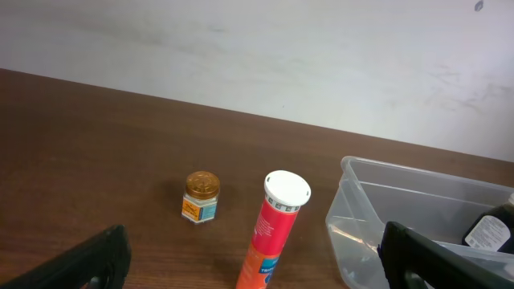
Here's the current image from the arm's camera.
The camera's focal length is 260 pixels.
Input: If this image were projected onto a thin screen and watched from behind the screen, would the white cap at pixel (287, 189) appear to the right or left of the small gold-lidded jar at pixel (201, 197)? Return JSON.
Output: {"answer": "left"}
Input: If I'm facing the camera, should I look to my right or left of the white cap at pixel (287, 189) to find the small gold-lidded jar at pixel (201, 197)? Return JSON.
Output: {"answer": "right"}
Input: Assuming they are the same real size, which would fill less of this camera's frame, the white cap at pixel (287, 189) or the small gold-lidded jar at pixel (201, 197)? Return JSON.
Output: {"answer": "the small gold-lidded jar"}
